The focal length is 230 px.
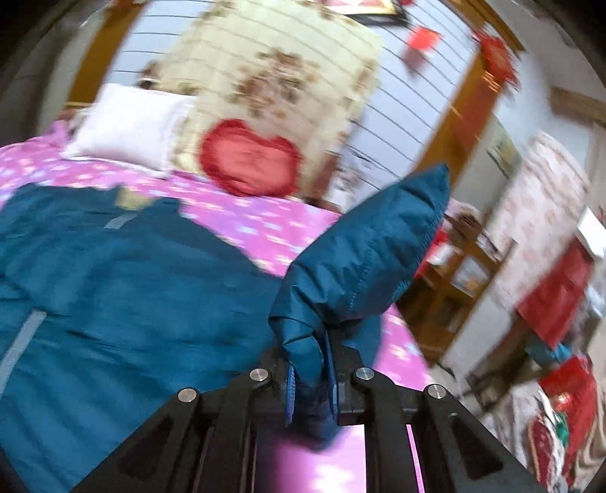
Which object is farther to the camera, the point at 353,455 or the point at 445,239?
the point at 445,239

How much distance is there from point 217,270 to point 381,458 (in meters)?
0.31

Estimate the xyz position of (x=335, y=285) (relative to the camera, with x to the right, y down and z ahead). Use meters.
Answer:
(0.011, 0.006, 0.087)

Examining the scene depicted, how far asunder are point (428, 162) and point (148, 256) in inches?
51.70

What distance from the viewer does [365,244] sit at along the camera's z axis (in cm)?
8.4

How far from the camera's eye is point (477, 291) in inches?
38.65

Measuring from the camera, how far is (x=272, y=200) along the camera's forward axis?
830 millimetres

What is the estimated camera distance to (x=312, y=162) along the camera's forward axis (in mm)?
872

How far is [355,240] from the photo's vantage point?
0.09 meters

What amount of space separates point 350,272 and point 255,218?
578mm

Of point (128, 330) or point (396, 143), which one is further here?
point (396, 143)

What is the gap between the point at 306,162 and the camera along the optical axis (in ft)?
2.89

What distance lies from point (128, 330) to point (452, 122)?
1527 millimetres

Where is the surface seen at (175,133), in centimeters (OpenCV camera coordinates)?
(-46.7, -49.5, 65.0)

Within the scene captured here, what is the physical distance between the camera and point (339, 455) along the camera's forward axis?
0.19 meters

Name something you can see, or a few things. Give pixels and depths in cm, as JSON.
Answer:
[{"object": "jacket", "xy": [113, 288], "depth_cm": 20.2}, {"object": "sheet", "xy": [264, 224], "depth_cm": 62.3}]

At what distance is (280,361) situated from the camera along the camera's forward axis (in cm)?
8.4
